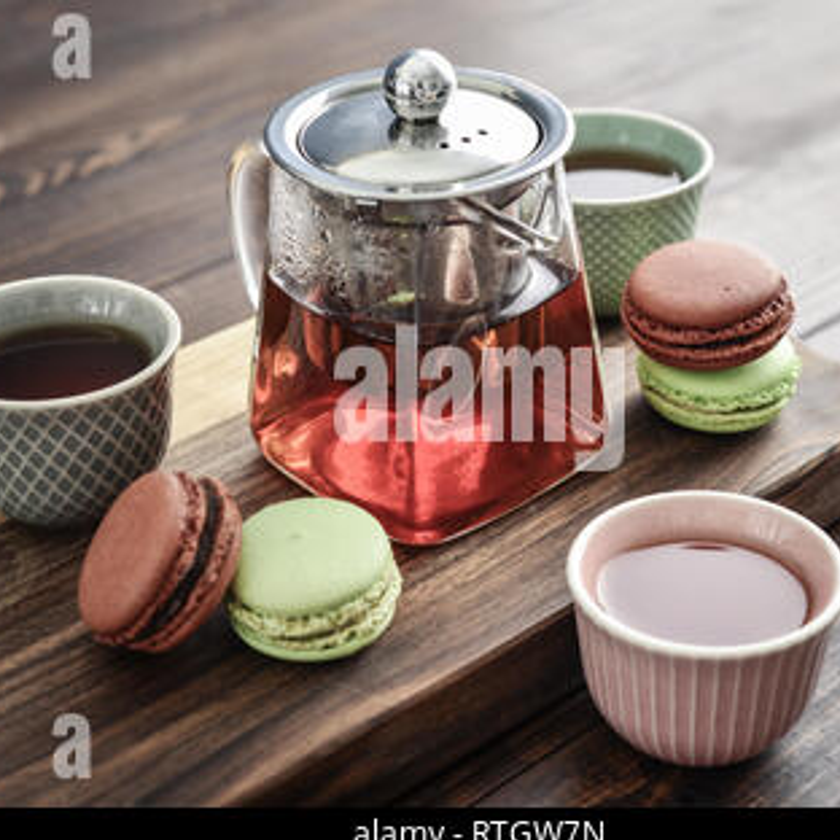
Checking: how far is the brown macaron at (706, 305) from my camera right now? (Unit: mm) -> 655 mm
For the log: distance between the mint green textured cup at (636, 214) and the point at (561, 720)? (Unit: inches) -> 6.6 in
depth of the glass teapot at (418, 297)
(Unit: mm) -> 616 mm
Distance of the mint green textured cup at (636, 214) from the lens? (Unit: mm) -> 706 mm
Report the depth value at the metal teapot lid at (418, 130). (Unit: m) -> 0.614 m
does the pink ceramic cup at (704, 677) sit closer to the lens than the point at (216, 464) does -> Yes
